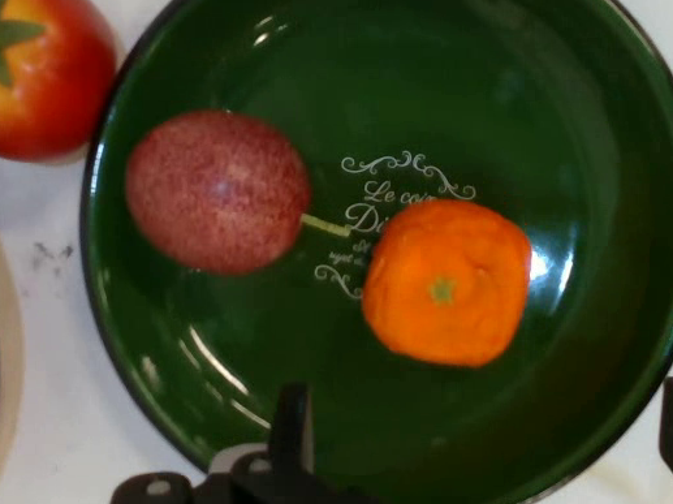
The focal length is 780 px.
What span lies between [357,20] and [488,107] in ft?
0.204

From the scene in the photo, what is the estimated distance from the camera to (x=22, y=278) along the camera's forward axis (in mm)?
338

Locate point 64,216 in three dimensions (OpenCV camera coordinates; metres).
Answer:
(-0.115, -0.015, 0.336)

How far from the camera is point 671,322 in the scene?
0.926 ft

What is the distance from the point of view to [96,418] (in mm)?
334

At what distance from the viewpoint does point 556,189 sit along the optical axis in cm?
30.7

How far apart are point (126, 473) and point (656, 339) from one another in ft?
0.715

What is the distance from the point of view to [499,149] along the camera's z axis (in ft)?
1.018

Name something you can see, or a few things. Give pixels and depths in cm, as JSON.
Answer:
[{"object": "tomato", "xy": [9, 56], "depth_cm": 27.5}, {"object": "green plate", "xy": [599, 125], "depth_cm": 30.2}, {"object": "speckled red fruit", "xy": [218, 192], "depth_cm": 26.7}]

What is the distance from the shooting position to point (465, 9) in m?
0.307

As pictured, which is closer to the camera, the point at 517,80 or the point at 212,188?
the point at 212,188

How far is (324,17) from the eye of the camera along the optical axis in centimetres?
31.4

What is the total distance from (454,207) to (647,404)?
9.8 centimetres

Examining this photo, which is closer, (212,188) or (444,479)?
(212,188)

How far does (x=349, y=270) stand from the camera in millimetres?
318

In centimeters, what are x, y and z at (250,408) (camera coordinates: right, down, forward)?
(-3.5, 6.4, 32.1)

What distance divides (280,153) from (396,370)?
0.331 ft
